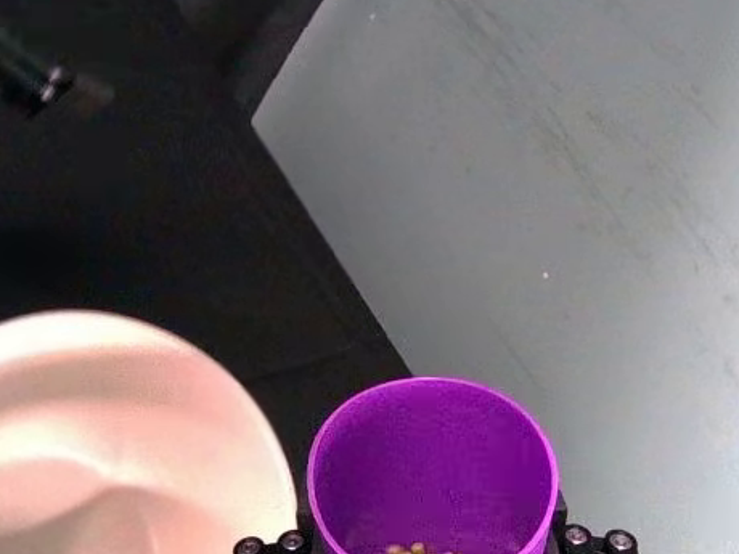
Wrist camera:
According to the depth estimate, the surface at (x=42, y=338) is 0.223 m from the camera.
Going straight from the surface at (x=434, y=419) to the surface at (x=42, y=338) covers 0.145 m.
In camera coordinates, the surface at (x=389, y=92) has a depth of 0.816 m.
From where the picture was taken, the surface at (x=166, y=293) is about 0.378 m away.
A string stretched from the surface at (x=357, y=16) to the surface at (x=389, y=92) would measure 0.117 m.
